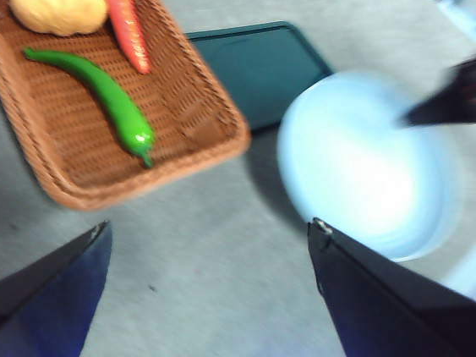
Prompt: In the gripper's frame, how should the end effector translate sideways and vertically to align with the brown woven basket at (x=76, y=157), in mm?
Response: left: 123 mm, down: 54 mm

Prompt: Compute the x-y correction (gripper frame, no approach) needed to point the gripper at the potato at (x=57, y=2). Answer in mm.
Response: left: 149 mm, up: 79 mm

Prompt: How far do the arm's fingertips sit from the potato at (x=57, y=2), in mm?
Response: about 334 mm

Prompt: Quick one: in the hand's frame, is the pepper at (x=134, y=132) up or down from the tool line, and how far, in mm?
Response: down: 32 mm

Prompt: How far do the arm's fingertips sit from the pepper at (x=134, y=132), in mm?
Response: about 235 mm

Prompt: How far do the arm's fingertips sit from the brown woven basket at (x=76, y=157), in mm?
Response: about 252 mm

